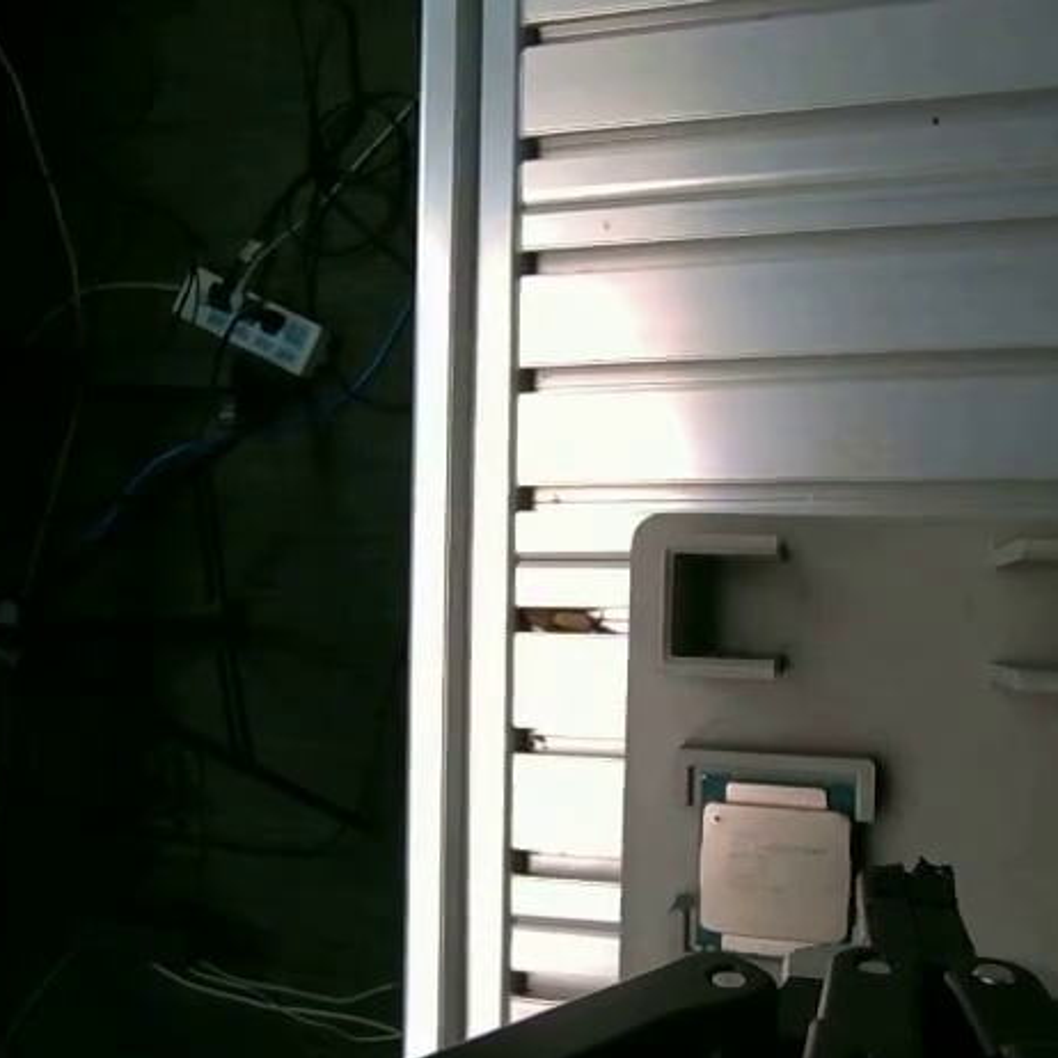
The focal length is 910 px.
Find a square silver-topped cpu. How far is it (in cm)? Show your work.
Position in the image: (775, 864)
Opposite edges: (770, 937), (780, 809)
Span in the image = √((780 − 770)² + (937 − 809)²) = 128 px
Physical span ≈ 3.8 cm
Depth = focal length × physical span ÷ span in the image = 910 × 3.8 ÷ 128 = 27.0 cm
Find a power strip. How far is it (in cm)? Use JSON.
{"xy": [296, 342], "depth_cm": 121.1}
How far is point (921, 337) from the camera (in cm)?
26.6
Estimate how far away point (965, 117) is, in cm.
26.5
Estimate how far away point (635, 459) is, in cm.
29.1
